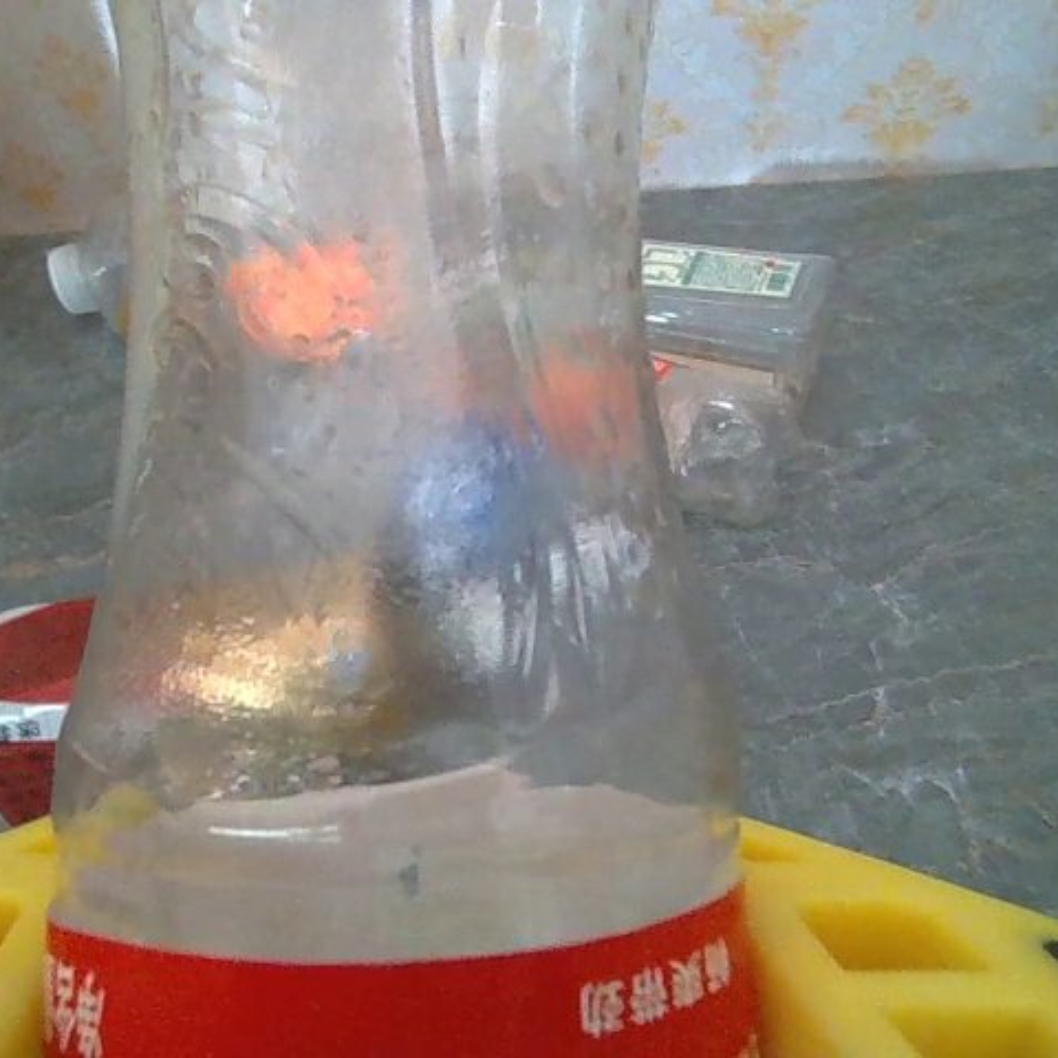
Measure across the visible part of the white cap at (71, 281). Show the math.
Real size ≈ 4.0 cm
Endpoints: (57, 248), (85, 313)
Size in the image = √((85 − 57)² + (313 − 248)²) = 71 px
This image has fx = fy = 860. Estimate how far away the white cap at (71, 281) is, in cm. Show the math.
Distance = focal length × real size ÷ size in the image = 860 × 4.0 ÷ 71 = 48.5 cm
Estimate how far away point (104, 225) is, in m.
0.509
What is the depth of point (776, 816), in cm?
26.4
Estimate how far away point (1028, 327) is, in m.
0.385
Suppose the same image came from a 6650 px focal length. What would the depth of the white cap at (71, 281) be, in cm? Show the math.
Distance = focal length × real size ÷ size in the image = 6650 × 4.0 ÷ 71 = 374.6 cm
